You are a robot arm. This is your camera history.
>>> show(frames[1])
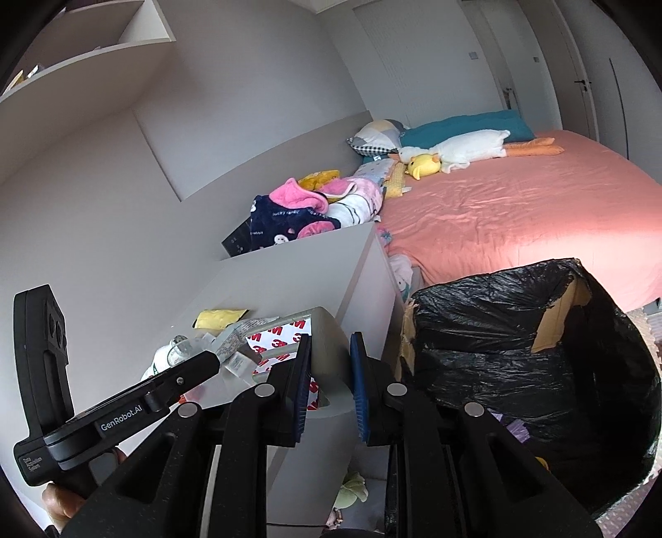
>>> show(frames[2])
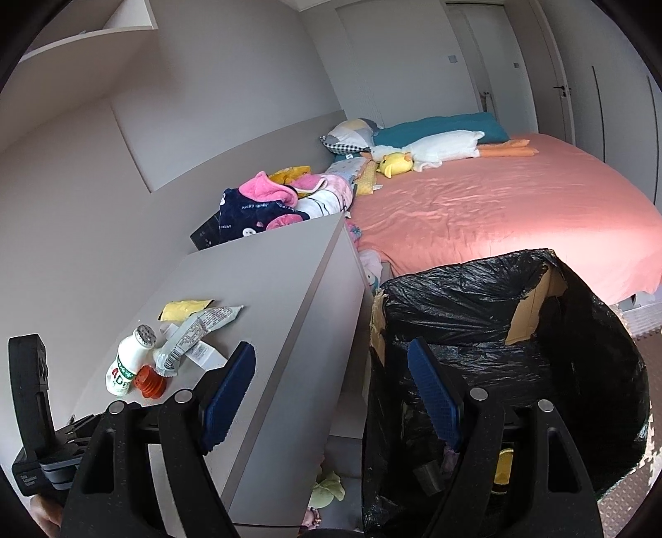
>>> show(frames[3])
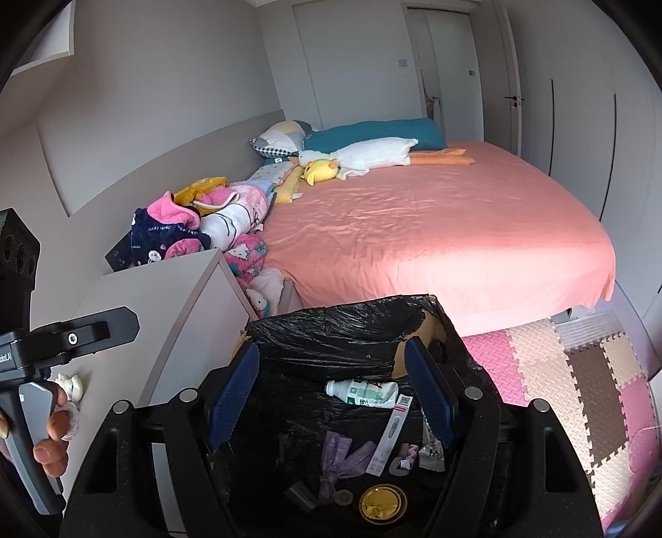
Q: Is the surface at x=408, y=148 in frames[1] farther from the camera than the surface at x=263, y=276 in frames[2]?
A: yes
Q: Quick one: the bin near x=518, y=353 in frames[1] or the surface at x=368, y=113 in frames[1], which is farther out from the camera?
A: surface at x=368, y=113 in frames[1]
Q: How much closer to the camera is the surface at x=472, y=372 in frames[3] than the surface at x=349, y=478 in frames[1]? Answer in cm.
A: 42.3
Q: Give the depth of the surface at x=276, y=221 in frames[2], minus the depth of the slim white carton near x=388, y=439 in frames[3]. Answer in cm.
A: 26.1
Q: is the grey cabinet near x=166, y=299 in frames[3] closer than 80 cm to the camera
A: yes
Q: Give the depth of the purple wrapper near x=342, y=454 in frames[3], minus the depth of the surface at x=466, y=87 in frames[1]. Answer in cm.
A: -150.5
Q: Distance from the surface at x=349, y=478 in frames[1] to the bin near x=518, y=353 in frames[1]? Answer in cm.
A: 68.3
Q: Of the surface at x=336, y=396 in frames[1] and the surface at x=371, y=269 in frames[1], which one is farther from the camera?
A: surface at x=371, y=269 in frames[1]
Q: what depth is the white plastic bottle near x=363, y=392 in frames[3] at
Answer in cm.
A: 43.6
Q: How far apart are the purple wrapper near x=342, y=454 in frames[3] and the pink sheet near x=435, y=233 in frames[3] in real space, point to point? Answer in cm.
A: 74.7
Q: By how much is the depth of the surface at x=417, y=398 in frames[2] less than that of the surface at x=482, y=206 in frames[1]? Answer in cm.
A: 47.2
